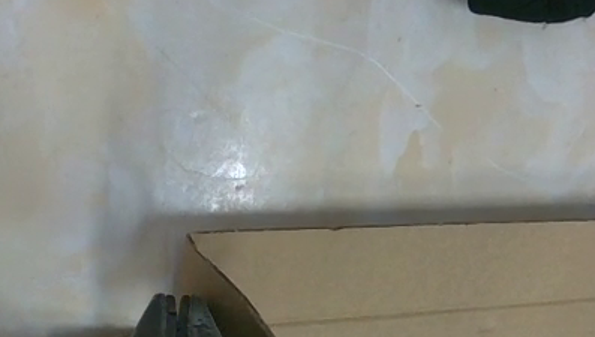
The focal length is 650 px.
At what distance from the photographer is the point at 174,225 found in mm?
156

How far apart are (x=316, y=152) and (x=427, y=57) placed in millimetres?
38

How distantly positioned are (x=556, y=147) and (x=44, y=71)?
0.481ft

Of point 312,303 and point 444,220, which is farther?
point 444,220

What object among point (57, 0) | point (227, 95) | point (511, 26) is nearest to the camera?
point (57, 0)

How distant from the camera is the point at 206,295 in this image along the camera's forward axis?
0.145 m

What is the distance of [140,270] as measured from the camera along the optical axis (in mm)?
154

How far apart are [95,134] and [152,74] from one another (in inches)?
0.74

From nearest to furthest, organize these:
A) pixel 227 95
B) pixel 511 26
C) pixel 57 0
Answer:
pixel 57 0
pixel 227 95
pixel 511 26

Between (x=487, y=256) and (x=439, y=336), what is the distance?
26 millimetres

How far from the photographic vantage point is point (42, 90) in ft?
0.445

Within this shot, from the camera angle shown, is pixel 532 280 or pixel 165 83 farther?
pixel 532 280

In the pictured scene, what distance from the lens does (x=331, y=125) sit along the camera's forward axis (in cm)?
17.0

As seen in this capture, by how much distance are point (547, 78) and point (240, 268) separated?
0.102m

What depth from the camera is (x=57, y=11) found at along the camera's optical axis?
134mm

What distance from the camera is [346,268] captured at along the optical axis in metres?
0.174

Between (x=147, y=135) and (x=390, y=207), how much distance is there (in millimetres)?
71

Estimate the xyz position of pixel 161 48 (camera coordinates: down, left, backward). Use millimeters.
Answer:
(-27, 31, -146)

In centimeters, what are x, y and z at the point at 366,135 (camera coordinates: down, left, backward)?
(-0.8, -1.7, -17.5)

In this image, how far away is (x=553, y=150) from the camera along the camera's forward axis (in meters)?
0.205

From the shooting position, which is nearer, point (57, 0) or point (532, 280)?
point (57, 0)

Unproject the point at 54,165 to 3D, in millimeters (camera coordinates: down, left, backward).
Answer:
(-1, 55, -140)

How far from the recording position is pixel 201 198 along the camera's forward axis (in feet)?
0.518
